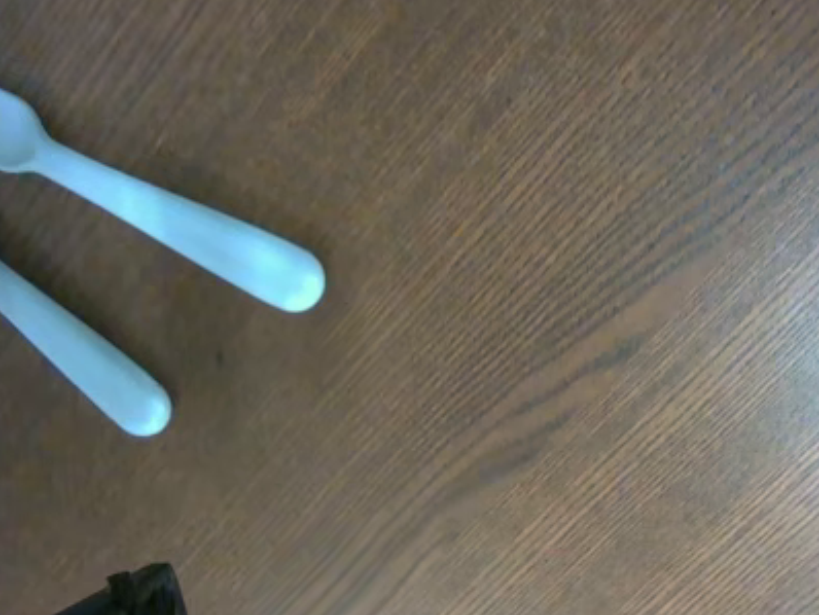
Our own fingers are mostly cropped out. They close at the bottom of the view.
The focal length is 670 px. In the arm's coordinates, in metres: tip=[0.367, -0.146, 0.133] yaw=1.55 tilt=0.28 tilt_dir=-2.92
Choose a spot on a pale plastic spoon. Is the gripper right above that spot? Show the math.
Pale plastic spoon: at (9, 299)
Going straight down, the gripper lands at: (535, 395)
Error right in the picture ~ -0.186 m
Error up in the picture ~ 0.032 m
Picture right, in the arm's axes = (cos(yaw), sin(yaw)) = (cos(1.55), sin(1.55)) = (0.021, 1.000)
Picture up, in the arm's axes = (-sin(yaw), cos(yaw)) = (-1.000, 0.021)
Move = error right * picture right + error up * picture up = -0.186 * (0.021, 1.000) + 0.032 * (-1.000, 0.021) = (-0.036, -0.185) m
Goal = tip + move = (0.367, -0.146) + (-0.036, -0.185) = (0.331, -0.331) m
Distance to move = sqrt((-0.036)**2 + (-0.185)**2) = 0.188 m
Lined up (within 0.02 m)? 0.188 >= 0.02, so no
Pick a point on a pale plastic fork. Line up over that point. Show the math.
Pale plastic fork: at (124, 196)
Going straight down, the gripper lands at: (535, 395)
Error right in the picture ~ -0.139 m
Error up in the picture ~ 0.068 m
Picture right, in the arm's axes = (cos(yaw), sin(yaw)) = (cos(1.55), sin(1.55)) = (0.021, 1.000)
Picture up, in the arm's axes = (-sin(yaw), cos(yaw)) = (-1.000, 0.021)
Move = error right * picture right + error up * picture up = -0.139 * (0.021, 1.000) + 0.068 * (-1.000, 0.021) = (-0.071, -0.138) m
Goal = tip + move = (0.367, -0.146) + (-0.071, -0.138) = (0.296, -0.284) m
Distance to move = sqrt((-0.071)**2 + (-0.138)**2) = 0.155 m
Lined up before the move (within 0.02 m)? 0.155 >= 0.02, so no
